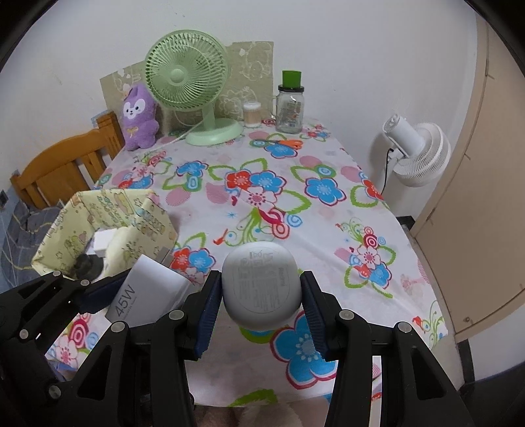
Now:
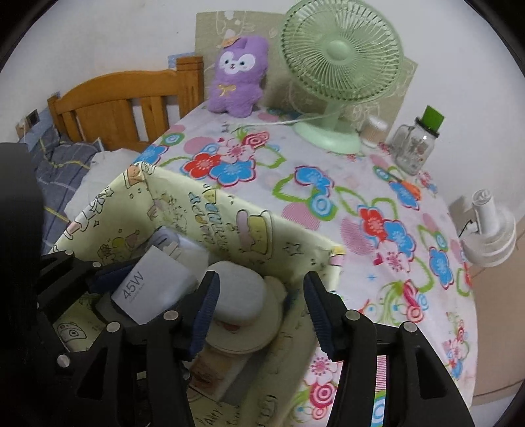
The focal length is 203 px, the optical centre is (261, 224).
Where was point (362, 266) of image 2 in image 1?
[222, 209]
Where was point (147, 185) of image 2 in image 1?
[83, 203]
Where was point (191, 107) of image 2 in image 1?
[117, 152]
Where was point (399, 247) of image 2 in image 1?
[264, 188]
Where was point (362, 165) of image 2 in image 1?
[239, 143]
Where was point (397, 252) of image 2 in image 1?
[262, 192]
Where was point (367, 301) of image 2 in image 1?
[226, 231]
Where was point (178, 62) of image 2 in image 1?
[98, 121]
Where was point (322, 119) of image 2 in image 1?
[203, 124]
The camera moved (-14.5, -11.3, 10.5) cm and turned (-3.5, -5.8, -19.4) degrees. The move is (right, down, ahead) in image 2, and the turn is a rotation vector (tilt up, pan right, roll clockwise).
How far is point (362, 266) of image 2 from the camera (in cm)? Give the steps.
Same point in image 1: (222, 209)
Lens distortion: too large to triangulate
Depth ≈ 23.3 cm
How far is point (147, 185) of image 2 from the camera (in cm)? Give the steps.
Same point in image 1: (83, 203)
Lens distortion: too large to triangulate
Depth ≈ 17.2 cm
